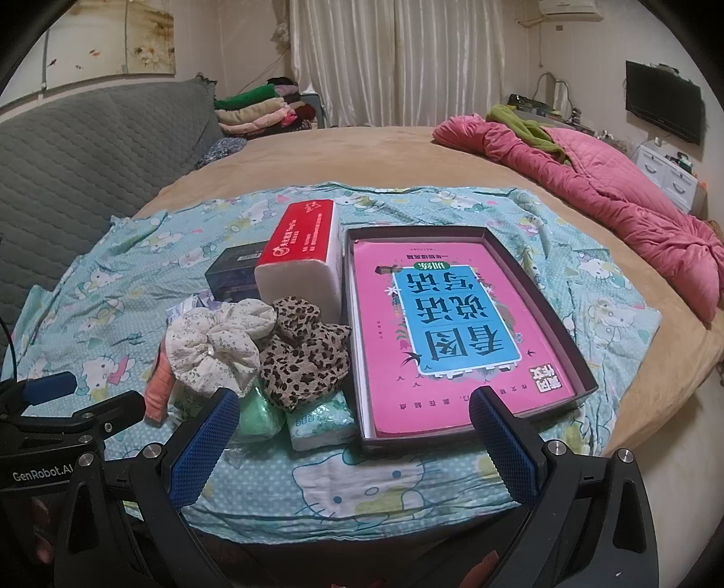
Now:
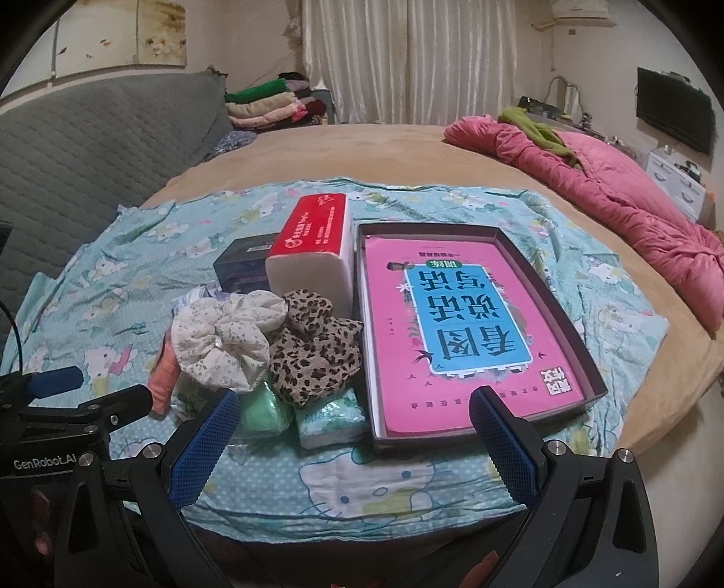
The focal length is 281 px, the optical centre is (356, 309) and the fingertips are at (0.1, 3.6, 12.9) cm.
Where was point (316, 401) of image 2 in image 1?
[306, 405]
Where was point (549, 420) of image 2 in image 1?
[540, 417]
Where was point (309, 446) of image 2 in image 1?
[301, 448]
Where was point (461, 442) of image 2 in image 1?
[450, 441]
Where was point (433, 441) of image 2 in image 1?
[422, 441]
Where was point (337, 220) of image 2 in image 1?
[324, 227]
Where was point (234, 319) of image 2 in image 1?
[225, 328]
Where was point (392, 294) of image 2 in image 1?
[381, 297]
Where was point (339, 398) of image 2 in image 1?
[328, 401]
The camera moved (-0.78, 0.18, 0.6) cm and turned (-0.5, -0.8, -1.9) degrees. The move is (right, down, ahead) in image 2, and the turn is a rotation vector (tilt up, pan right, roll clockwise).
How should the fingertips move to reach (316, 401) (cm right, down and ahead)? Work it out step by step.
In image 1: (306, 405)
Lens distortion: small
Without the rotation = (306, 405) rotated by (0.5, 0.8, 1.9) degrees = (307, 400)
Parallax in x = 307 - 316 = -9 px, too small to triangulate
Estimated depth ≈ 19.6 cm
Right of the camera ≈ -2.9 cm
Down from the camera ≈ 6.7 cm
Offset = (right, down, depth) - fingertips = (-2.9, 6.7, 19.6) - (0.1, 3.6, 12.9) = (-3.0, 3.1, 6.7) cm
Between the fingers? no
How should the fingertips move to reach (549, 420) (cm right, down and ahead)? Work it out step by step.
In image 1: (540, 417)
Lens distortion: too large to triangulate
Estimated depth ≈ 18.1 cm
Right of the camera ≈ 16.2 cm
Down from the camera ≈ 9.4 cm
Offset = (right, down, depth) - fingertips = (16.2, 9.4, 18.1) - (0.1, 3.6, 12.9) = (16.1, 5.8, 5.2) cm
Between the fingers? no
